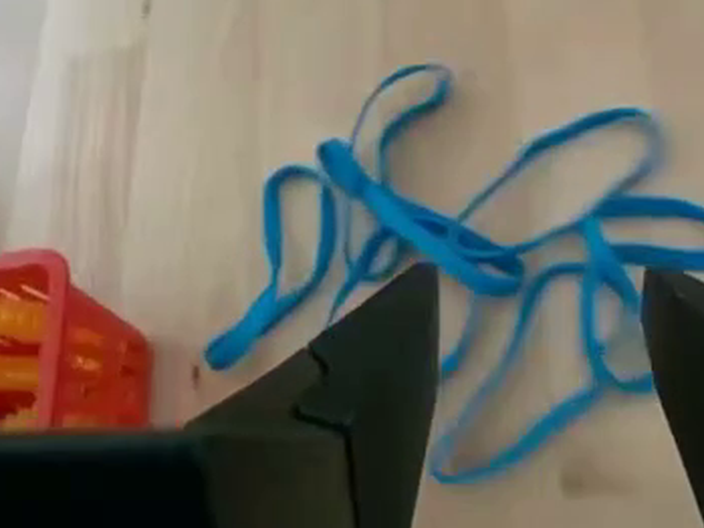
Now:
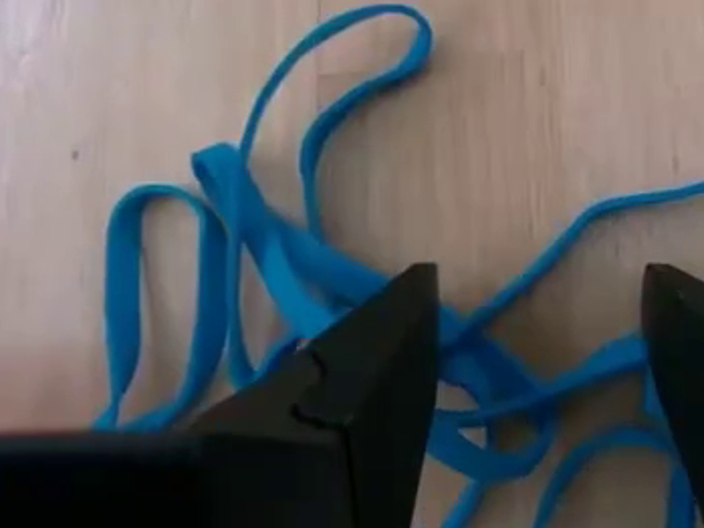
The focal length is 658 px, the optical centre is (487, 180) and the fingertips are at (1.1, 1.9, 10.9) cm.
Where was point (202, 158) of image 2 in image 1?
[324, 146]
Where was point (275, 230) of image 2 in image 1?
[367, 184]
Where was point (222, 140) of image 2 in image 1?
[335, 136]
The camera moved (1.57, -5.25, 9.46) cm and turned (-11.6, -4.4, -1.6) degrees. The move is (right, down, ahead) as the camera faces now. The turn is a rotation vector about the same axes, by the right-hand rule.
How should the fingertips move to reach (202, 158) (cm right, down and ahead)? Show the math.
In image 1: (324, 146)
Lens distortion: small
Corrected for the turn = (324, 146) rotated by (11.6, 4.4, 1.6) degrees = (375, 7)
Parallax in x = 375 − 202 = 173 px
Pixels from centre = 375 − 487 = -112 px
Depth = (focal length × move right − pixels from centre × move ahead) ÷ parallax = (658 × 1.57 − (-112) × 9.46) ÷ 173 = (1033.06 − (-1059.52)) ÷ 173 = 2092.58 ÷ 173 = 12.1 cm
Right of the camera = (x − centre x) × depth ÷ focal length = (202 − 487) × 12.1 ÷ 658 = -5.2 cm
Down from the camera = (y − centre y) × depth ÷ focal length = (158 − 180) × 12.1 ÷ 658 = -0.4 cm
From the fingertips = (right, down, depth) − fingertips = (-5.2, -0.4, 12.1) − (1.1, 1.9, 10.9) = (-6.3, -2.3, 1.2) cm
Would closing now pinch that exact spot? no
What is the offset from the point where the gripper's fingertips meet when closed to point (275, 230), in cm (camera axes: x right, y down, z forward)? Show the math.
In image 1: (367, 184)
Lens distortion: small
Corrected for the turn = (367, 184) rotated by (11.6, 4.4, 1.6) degrees = (419, 47)
Parallax in y = 47 − 230 = -183 px
Pixels from centre = 47 − 180 = -133 px
Depth = (focal length × move down − pixels from centre × move ahead) ÷ parallax = (658 × (-5.25) − (-133) × 9.46) ÷ (-183) = (-3454.5 − (-1258.18)) ÷ (-183) = -2196.32 ÷ (-183) = 12.0 cm
Right of the camera = (x − centre x) × depth ÷ focal length = (275 − 487) × 12.0 ÷ 658 = -3.9 cm
Down from the camera = (y − centre y) × depth ÷ focal length = (230 − 180) × 12.0 ÷ 658 = 0.9 cm
From the fingertips = (right, down, depth) − fingertips = (-3.9, 0.9, 12.0) − (1.1, 1.9, 10.9) = (-5.0, -1.0, 1.1) cm
Would closing now pinch that exact spot? maybe
